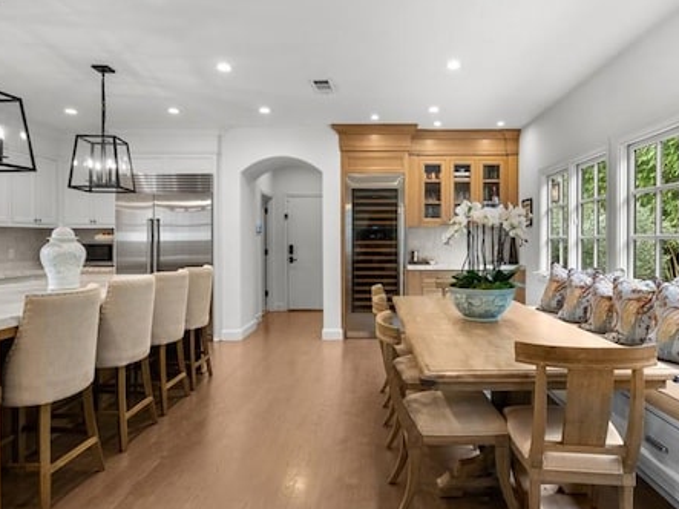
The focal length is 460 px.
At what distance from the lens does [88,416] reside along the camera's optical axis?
8.76ft

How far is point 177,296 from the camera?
3.61 m

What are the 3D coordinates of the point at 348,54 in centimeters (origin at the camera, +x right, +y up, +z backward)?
(8, 154, -351)

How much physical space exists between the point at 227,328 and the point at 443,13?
14.9ft

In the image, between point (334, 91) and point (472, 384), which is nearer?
point (472, 384)

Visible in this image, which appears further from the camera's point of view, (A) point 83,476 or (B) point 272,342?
(B) point 272,342

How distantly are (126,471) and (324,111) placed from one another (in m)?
3.82

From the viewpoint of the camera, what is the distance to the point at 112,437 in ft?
10.6

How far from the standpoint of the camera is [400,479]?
98.9 inches

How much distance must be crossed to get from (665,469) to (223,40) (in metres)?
3.68

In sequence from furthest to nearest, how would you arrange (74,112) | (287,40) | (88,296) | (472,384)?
(74,112) > (287,40) > (88,296) > (472,384)

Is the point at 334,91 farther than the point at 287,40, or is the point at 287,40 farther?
the point at 334,91

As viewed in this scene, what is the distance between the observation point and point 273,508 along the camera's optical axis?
228cm

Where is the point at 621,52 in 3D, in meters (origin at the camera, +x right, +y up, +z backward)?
(2.15, 1.54, -3.31)

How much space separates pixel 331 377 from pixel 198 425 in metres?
1.34

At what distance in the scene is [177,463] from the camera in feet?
9.10

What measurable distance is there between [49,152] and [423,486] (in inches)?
240

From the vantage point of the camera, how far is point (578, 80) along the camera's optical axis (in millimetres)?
3975

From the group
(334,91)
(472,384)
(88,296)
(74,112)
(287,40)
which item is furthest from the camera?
(74,112)

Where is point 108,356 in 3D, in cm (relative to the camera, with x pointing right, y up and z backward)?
(-138, -61, -293)

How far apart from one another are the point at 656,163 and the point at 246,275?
474 cm

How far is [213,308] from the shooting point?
19.8 feet

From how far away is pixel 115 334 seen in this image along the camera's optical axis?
9.60ft
